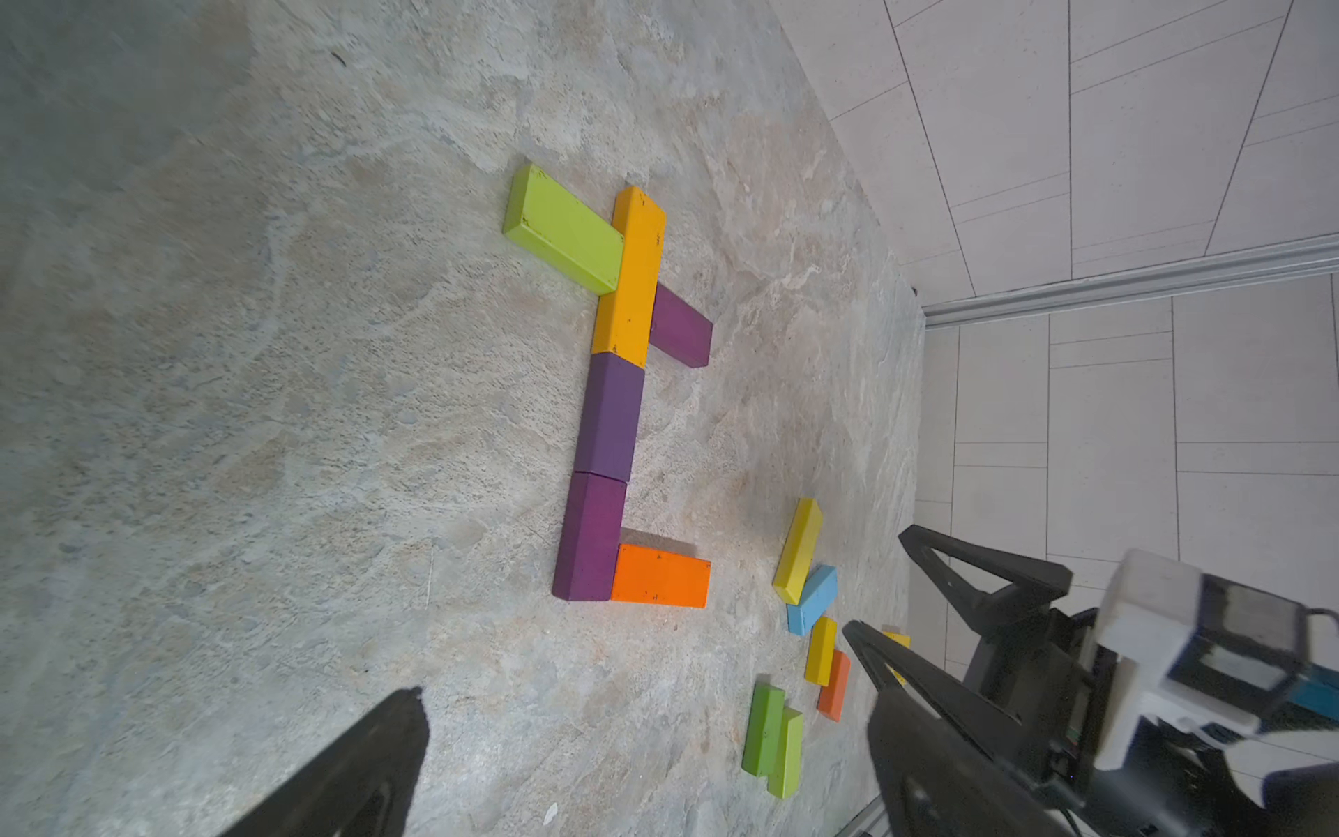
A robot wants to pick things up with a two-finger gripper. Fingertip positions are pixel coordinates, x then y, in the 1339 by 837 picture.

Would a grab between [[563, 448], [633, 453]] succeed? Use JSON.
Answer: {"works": true}

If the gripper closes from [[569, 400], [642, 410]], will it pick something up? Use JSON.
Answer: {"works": true}

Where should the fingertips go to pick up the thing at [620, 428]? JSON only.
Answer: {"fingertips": [[549, 419], [650, 427]]}

